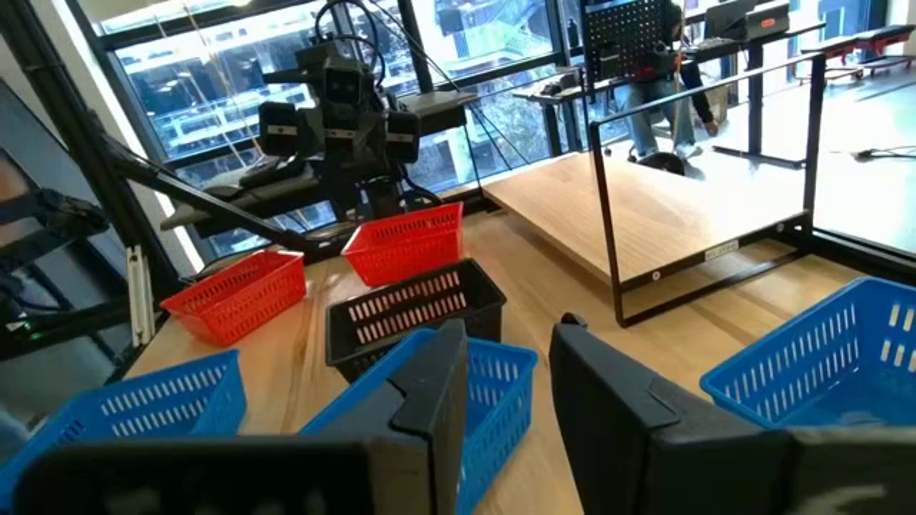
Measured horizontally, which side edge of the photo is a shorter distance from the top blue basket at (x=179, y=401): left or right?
left
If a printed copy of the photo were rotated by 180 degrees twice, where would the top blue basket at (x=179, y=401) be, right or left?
left
